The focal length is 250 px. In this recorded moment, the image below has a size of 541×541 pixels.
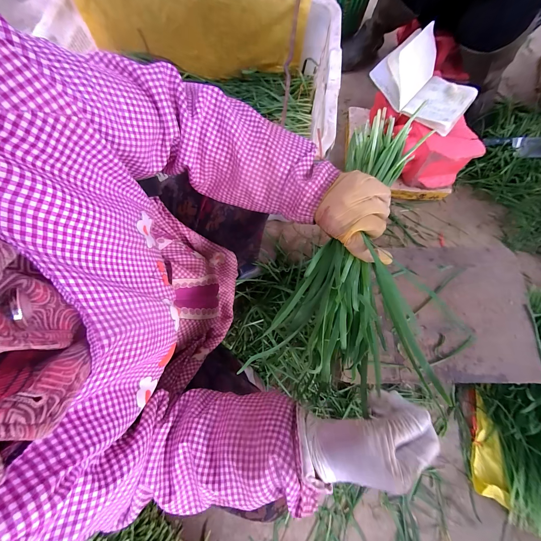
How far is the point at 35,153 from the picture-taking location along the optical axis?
0.178 meters

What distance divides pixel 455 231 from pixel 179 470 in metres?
0.955

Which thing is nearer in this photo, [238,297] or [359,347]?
[359,347]

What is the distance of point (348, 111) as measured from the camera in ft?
2.996

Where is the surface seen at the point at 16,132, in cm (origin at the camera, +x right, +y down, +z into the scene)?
(-16.7, -9.1, 16.2)

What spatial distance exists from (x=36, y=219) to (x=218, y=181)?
0.221 meters

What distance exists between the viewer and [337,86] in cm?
51.4

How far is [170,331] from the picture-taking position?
0.285 meters

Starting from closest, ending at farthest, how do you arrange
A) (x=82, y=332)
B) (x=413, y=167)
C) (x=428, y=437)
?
(x=82, y=332), (x=428, y=437), (x=413, y=167)

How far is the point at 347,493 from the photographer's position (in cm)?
61.1

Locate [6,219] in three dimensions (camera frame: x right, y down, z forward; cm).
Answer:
(-17.3, -3.3, 16.1)

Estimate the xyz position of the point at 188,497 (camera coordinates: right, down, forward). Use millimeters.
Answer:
(-94, 260, 282)

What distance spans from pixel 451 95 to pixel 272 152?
30.96 inches

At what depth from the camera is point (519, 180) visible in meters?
0.828

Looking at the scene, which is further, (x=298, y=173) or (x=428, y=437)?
(x=298, y=173)

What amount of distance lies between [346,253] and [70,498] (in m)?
0.342

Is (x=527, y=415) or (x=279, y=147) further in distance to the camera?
(x=527, y=415)

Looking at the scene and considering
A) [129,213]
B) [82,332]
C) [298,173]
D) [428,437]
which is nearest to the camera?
[82,332]

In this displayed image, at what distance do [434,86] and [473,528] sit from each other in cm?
118.9

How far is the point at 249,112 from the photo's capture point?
1.067 feet

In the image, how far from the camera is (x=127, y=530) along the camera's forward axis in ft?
1.731

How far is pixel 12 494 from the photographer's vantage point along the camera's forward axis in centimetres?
15.2

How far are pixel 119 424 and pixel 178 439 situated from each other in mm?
80
